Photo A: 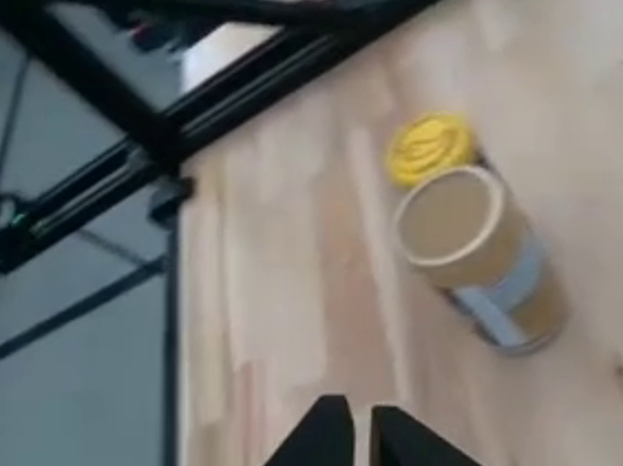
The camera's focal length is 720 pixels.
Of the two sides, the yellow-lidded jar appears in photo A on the right.
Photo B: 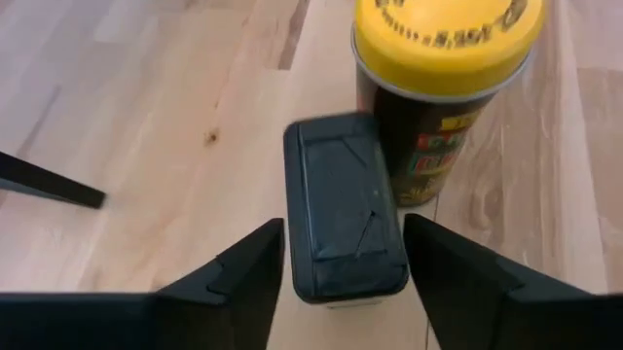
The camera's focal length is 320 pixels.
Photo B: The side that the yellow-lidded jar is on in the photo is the right.
